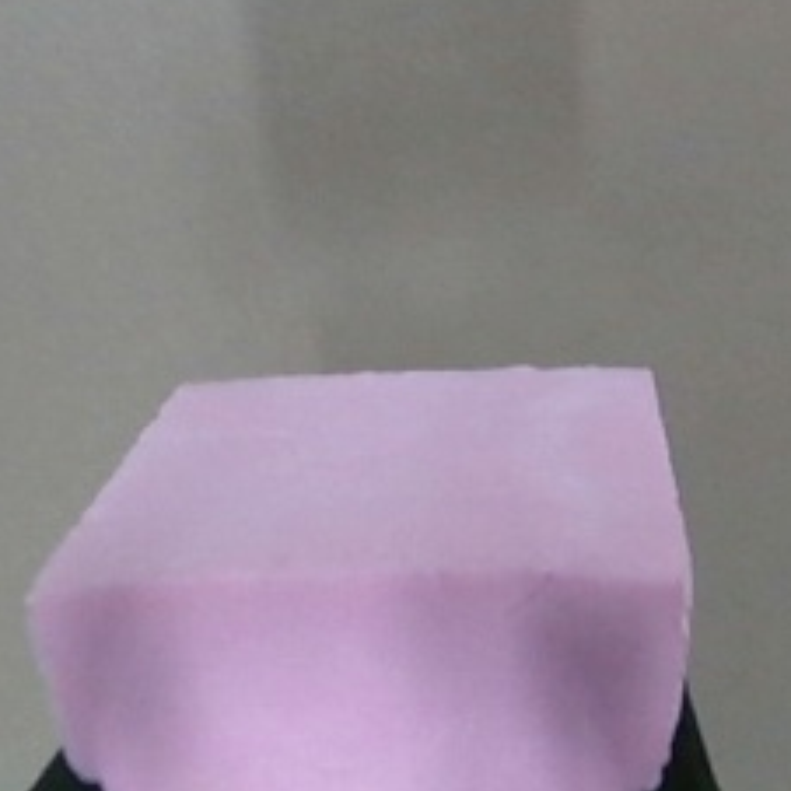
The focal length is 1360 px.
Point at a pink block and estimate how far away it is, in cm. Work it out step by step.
Pixel: (358, 631)
Endpoints: (57, 719), (673, 719)
Apparent size = 673 − 57 = 616 px
Actual size ≈ 5.7 cm
Distance from the camera = focal length × actual size ÷ apparent size = 1360 × 5.7 ÷ 616 = 12.6 cm
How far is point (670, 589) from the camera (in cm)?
12.3
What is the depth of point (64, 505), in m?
0.29
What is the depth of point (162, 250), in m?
0.28
